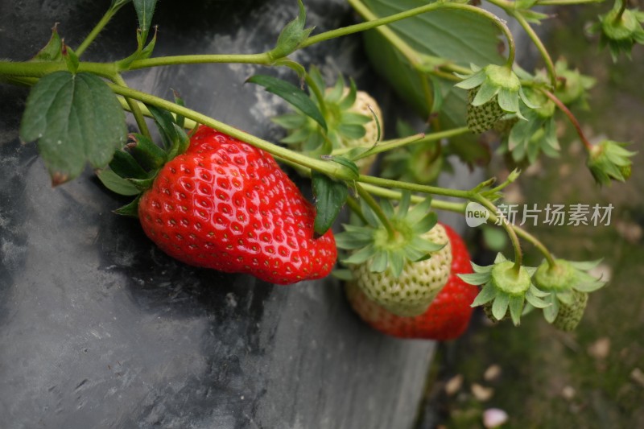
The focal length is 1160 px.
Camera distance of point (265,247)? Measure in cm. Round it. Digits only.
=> 30
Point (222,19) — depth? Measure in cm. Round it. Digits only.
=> 35
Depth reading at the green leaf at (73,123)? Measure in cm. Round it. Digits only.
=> 28
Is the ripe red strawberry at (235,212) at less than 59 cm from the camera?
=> yes
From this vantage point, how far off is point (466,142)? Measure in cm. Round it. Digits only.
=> 39
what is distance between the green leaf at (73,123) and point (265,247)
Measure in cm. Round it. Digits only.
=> 6
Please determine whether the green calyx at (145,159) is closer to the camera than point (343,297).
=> yes
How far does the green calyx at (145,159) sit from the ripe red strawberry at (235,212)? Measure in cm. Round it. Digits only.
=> 3
